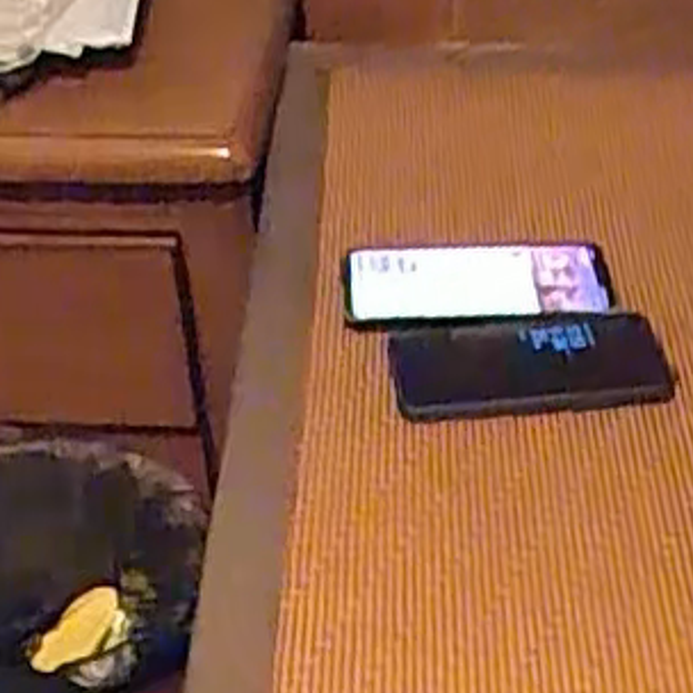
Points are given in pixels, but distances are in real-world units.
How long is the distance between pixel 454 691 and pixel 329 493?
5.34 inches

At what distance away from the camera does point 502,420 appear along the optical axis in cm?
70.1

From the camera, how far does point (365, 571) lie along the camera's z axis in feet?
2.018

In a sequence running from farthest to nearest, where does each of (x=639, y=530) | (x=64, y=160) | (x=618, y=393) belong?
(x=64, y=160) > (x=618, y=393) > (x=639, y=530)

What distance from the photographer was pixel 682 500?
0.653 metres

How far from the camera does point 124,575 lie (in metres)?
1.017

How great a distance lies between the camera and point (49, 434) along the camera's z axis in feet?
3.312

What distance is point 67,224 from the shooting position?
0.907 m

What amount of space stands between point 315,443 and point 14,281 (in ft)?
1.157

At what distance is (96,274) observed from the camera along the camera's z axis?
936 millimetres

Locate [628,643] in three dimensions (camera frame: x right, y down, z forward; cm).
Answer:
(12.9, 13.6, 57.5)

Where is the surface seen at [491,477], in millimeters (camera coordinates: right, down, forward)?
(76, 69, 670)

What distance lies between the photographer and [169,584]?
3.294 feet

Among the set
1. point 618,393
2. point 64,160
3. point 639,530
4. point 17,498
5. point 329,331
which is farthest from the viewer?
point 17,498

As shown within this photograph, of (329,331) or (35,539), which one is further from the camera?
(35,539)

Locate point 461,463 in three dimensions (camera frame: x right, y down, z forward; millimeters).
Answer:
(62, 63, 678)

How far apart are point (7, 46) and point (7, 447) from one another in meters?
0.314

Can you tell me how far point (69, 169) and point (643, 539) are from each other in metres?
0.472

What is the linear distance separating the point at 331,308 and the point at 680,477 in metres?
0.251

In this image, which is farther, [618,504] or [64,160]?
[64,160]

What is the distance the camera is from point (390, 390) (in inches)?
29.18

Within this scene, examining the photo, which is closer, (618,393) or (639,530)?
(639,530)

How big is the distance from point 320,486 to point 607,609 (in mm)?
158
